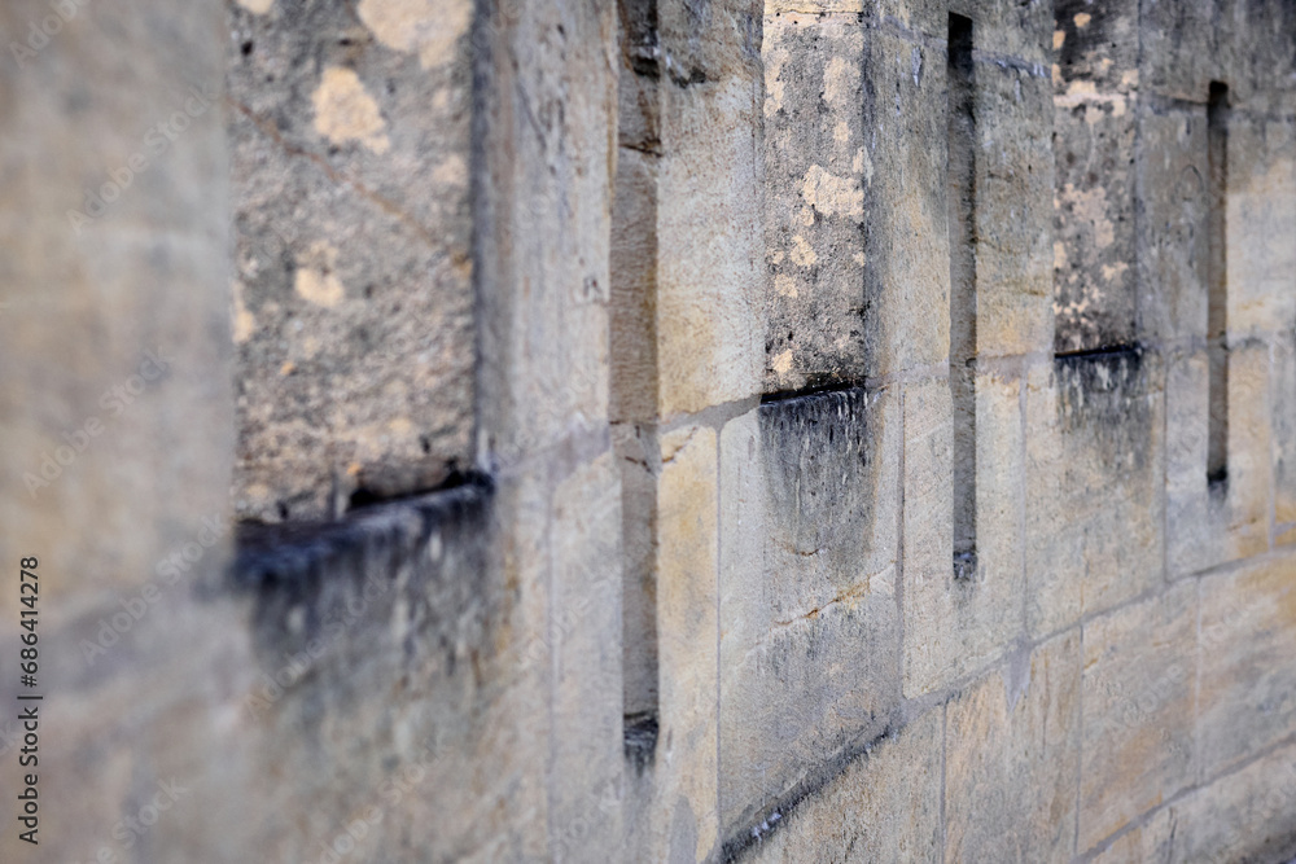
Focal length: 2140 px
true length of the narrow vertical slit at (962, 290): 0.80 m.
